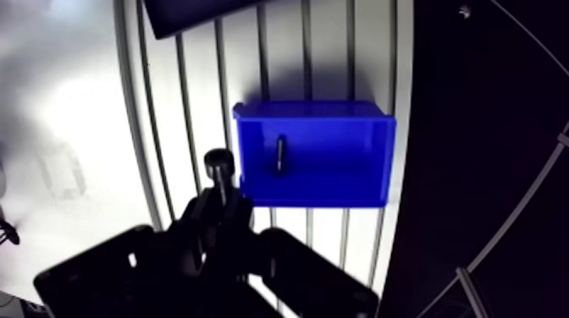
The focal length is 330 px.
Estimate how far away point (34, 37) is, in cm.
33.8
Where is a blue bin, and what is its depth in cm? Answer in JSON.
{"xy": [334, 134], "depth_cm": 38.7}
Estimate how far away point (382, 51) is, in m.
0.343
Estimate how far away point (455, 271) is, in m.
1.675
